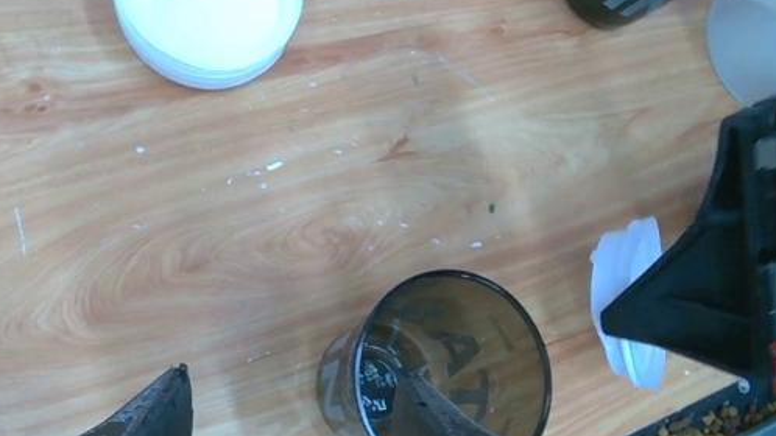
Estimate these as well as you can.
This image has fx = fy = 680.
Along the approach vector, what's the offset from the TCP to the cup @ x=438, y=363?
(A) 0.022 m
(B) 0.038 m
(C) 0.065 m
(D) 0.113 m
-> D
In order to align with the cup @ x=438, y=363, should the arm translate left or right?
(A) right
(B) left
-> A
